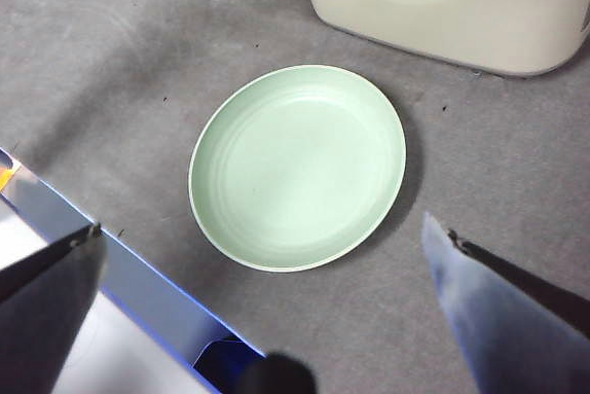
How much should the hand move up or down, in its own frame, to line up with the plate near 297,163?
9.6 centimeters down

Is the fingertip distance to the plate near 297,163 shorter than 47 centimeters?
Yes

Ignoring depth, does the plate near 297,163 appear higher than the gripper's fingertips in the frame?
Yes

